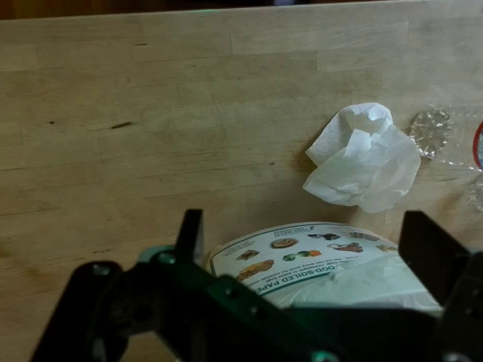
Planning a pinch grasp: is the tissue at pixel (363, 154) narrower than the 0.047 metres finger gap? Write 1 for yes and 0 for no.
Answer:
0
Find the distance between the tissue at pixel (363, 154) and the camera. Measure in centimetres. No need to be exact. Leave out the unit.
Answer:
38
